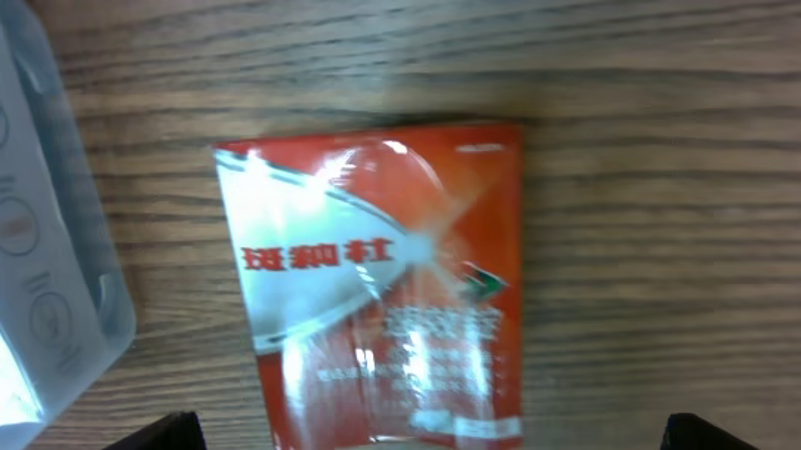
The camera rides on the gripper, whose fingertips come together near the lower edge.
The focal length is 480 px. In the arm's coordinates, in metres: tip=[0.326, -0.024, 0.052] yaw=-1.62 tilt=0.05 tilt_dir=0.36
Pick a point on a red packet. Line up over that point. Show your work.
Red packet: at (375, 213)
Where the gripper would land: (427, 355)
Gap right in the image ≈ -0.012 m
Gap up in the image ≈ 0.037 m
Image right, in the arm's axes = (cos(yaw), sin(yaw)) = (cos(-1.62), sin(-1.62)) = (-0.049, -0.999)
Image up, in the arm's axes = (-sin(yaw), cos(yaw)) = (0.999, -0.049)
Move = gap right × image right + gap up × image up = -0.012 × (-0.049, -0.999) + 0.037 × (0.999, -0.049) = (0.038, 0.010) m
New position = tip + move = (0.326, -0.024) + (0.038, 0.010) = (0.364, -0.014) m
Distance to move = √(0.038² + 0.010²) = 0.039 m
Lined up before moving (within 0.02 m)? 0.039 ≥ 0.02, so no
